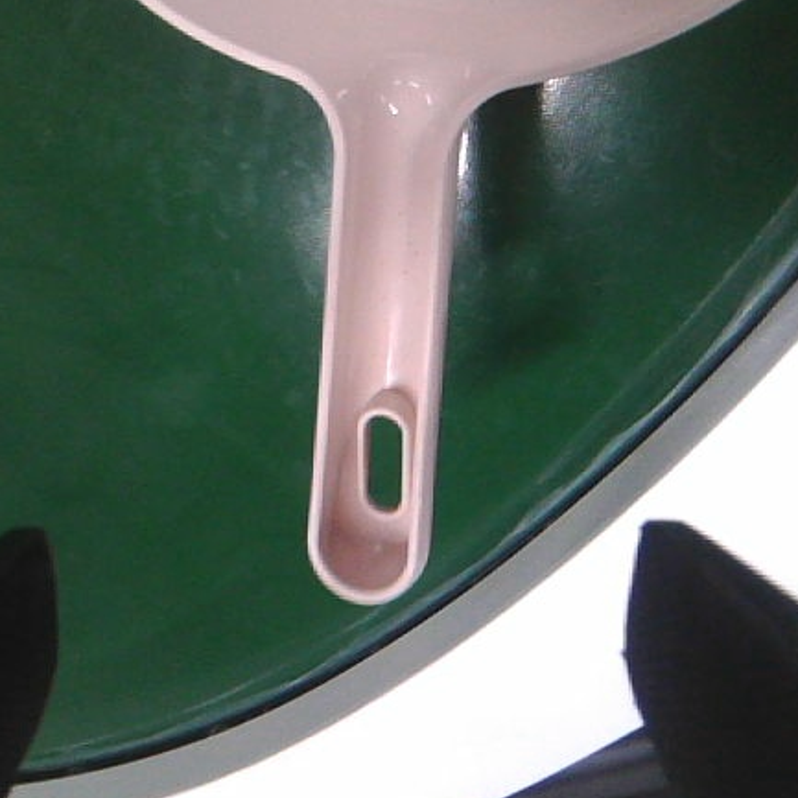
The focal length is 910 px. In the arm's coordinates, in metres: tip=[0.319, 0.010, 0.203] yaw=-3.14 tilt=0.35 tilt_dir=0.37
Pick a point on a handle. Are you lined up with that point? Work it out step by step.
Handle: pixel (395, 122)
Where the gripper would land: (536, 184)
Error right in the image ≈ -0.030 m
Error up in the image ≈ 0.028 m
Image right, in the arm's axes = (cos(yaw), sin(yaw)) = (cos(-3.14), sin(-3.14)) = (-1.000, -0.002)
Image up, in the arm's axes = (-sin(yaw), cos(yaw)) = (0.002, -1.000)
Move = error right · image right + error up · image up = -0.030 · (-1.000, -0.002) + 0.028 · (0.002, -1.000) = (0.030, -0.028) m
Goal = tip + move = (0.319, 0.010) + (0.030, -0.028) = (0.349, -0.018) m
Length of the move = √(0.030² + (-0.028)²) = 0.041 m
Lined up (within 0.02 m)? 0.041 ≥ 0.02, so no
